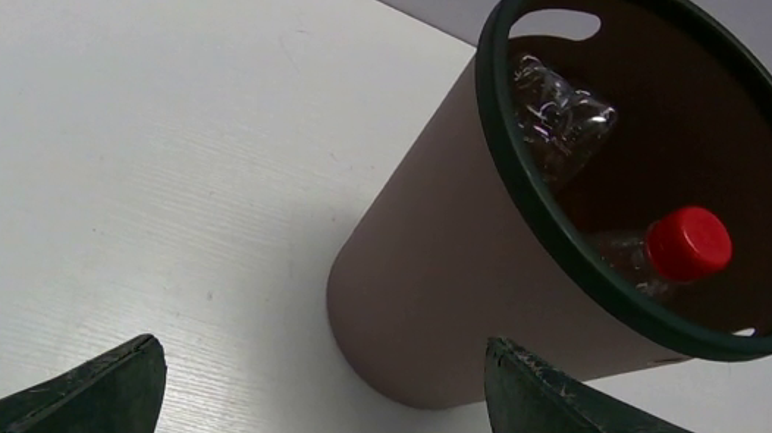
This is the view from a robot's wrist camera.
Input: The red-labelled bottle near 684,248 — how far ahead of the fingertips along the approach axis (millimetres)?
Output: 91
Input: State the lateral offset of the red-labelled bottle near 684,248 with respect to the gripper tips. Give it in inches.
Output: right by 6.1
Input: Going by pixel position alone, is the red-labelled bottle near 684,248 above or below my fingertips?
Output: above
